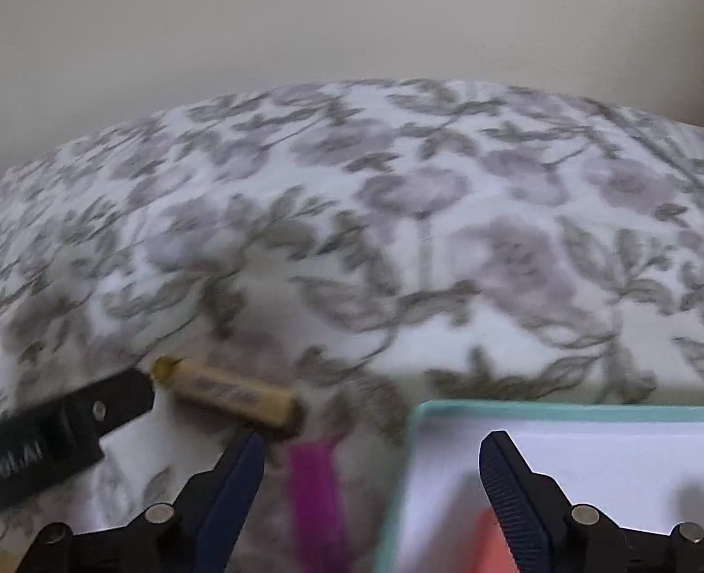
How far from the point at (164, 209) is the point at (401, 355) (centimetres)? The distance is about 21.7 centimetres.
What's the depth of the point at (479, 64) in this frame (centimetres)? It's roughly 32.6 centimetres from the lens.
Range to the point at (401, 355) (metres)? Estimated at 0.183 metres.
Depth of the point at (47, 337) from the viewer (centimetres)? It's 23.4 centimetres away.
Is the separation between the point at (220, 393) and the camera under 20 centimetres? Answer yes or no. yes
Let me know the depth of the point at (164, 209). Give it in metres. Around 0.280 metres.
